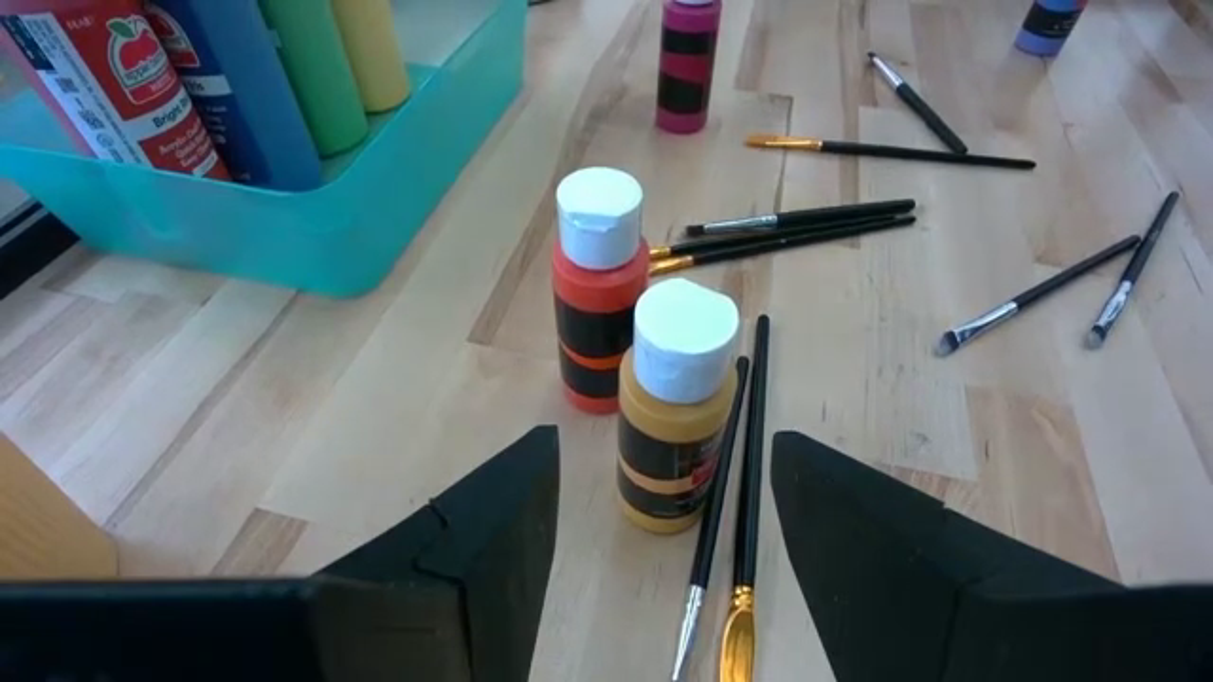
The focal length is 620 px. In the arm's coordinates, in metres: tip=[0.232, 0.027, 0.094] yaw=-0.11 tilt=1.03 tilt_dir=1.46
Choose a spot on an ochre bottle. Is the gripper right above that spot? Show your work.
Ochre bottle: pixel (675, 370)
Where the gripper would land: (647, 635)
Error right in the picture ≈ 0.006 m
Error up in the picture ≈ 0.042 m
Picture right, in the arm's axes = (cos(yaw), sin(yaw)) = (cos(-0.11), sin(-0.11)) = (0.994, -0.110)
Picture up, in the arm's axes = (-sin(yaw), cos(yaw)) = (0.110, 0.994)
Move = error right × picture right + error up × picture up = 0.006 × (0.994, -0.110) + 0.042 × (0.110, 0.994) = (0.011, 0.041) m
Target = tip + move = (0.232, 0.027) + (0.011, 0.041) = (0.243, 0.068) m
Length of the move = √(0.011² + 0.041²) = 0.042 m
Lined up (within 0.02 m)? 0.042 ≥ 0.02, so no
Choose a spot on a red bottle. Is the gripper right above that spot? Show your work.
Red bottle: pixel (99, 67)
Where the gripper would land: (647, 635)
Error right in the picture ≈ -0.216 m
Error up in the picture ≈ 0.188 m
Picture right, in the arm's axes = (cos(yaw), sin(yaw)) = (cos(-0.11), sin(-0.11)) = (0.994, -0.110)
Picture up, in the arm's axes = (-sin(yaw), cos(yaw)) = (0.110, 0.994)
Move = error right × picture right + error up × picture up = -0.216 × (0.994, -0.110) + 0.188 × (0.110, 0.994) = (-0.194, 0.211) m
Target = tip + move = (0.232, 0.027) + (-0.194, 0.211) = (0.038, 0.238) m
Length of the move = √((-0.194)² + 0.211²) = 0.287 m
Lined up (within 0.02 m)? 0.287 ≥ 0.02, so no
